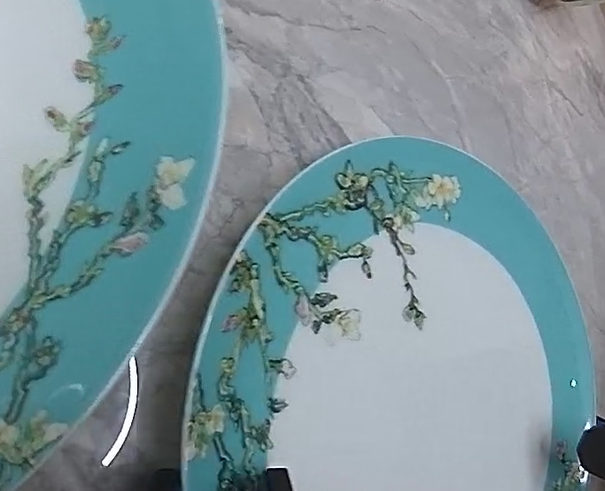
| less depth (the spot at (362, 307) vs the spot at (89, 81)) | The spot at (89, 81). |
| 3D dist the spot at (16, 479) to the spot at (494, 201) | 0.196 m. |
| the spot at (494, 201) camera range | 0.216 m. |
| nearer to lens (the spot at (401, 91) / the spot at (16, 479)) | The spot at (16, 479). |
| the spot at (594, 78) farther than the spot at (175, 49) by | 0.253 m. |
